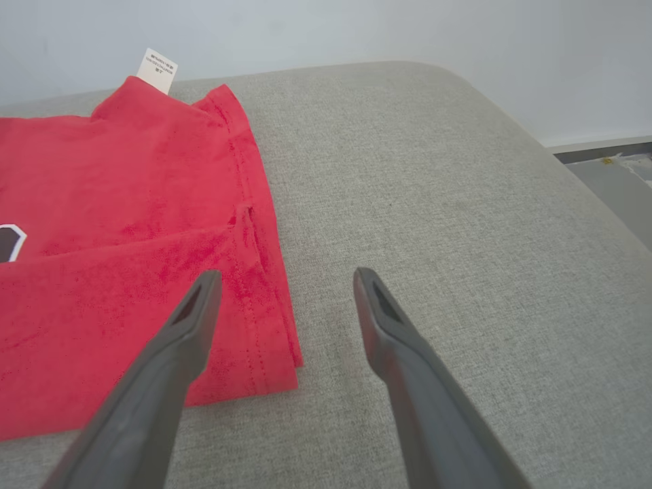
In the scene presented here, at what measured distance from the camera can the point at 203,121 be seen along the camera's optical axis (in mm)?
243

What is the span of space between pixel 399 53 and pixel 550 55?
289 millimetres

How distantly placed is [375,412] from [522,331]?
8.9 cm

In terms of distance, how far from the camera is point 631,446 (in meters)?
0.145

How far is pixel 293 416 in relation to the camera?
5.24 inches

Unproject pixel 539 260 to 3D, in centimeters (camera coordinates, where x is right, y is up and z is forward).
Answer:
(12.6, -1.0, 20.5)

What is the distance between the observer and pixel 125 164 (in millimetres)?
213

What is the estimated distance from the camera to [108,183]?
0.201 metres

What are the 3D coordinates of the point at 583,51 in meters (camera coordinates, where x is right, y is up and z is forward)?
(0.454, 0.340, 0.629)

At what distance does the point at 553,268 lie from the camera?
0.203 metres

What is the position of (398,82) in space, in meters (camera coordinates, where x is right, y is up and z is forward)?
(0.071, 0.161, 0.348)

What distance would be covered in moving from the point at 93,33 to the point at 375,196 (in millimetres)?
428

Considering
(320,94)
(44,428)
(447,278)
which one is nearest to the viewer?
(44,428)

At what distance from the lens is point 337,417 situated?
0.135 meters

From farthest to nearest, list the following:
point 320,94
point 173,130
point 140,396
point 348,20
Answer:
1. point 348,20
2. point 320,94
3. point 173,130
4. point 140,396

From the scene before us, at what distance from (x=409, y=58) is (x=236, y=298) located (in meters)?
0.531

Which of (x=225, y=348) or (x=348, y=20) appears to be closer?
(x=225, y=348)

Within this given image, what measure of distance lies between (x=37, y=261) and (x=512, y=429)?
0.239 m

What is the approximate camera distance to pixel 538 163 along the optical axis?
280 millimetres

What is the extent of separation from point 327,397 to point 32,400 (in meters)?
0.121

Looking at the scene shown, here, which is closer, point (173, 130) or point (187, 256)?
point (187, 256)

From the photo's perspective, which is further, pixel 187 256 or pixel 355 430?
pixel 187 256

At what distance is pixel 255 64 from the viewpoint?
480mm
